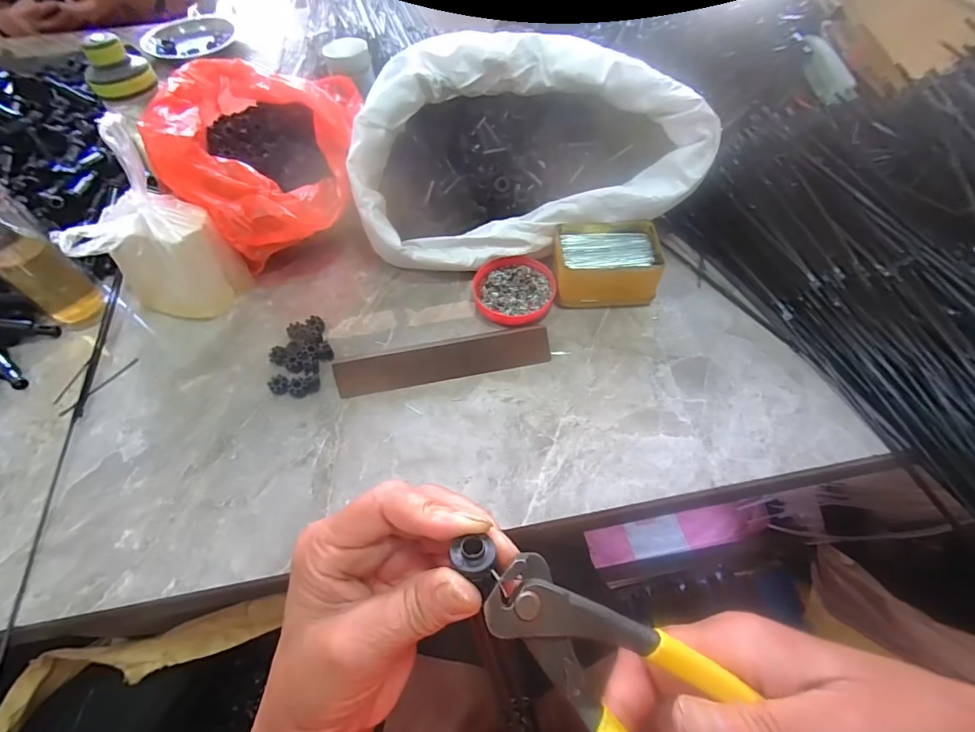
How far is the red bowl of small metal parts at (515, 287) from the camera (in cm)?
51.1
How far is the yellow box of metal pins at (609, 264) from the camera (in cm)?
50.8
